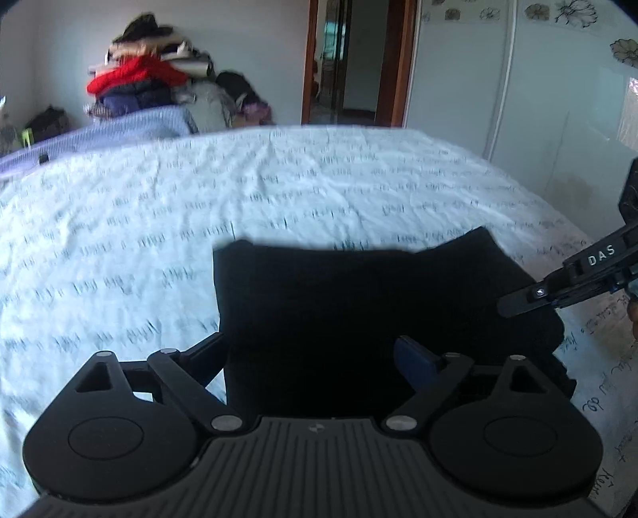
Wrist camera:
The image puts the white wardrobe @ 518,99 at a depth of 0.7 m.
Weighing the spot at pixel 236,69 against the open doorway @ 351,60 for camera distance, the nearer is the spot at pixel 236,69.
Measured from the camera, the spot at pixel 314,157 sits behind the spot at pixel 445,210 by 0.1 m.
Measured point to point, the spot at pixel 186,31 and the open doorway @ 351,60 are 2.5 m apart.
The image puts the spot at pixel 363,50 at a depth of 3.2 m.
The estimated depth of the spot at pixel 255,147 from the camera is 0.5 m.
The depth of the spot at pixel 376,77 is 3.4 m.
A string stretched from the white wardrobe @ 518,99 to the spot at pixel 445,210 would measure 0.8 m.
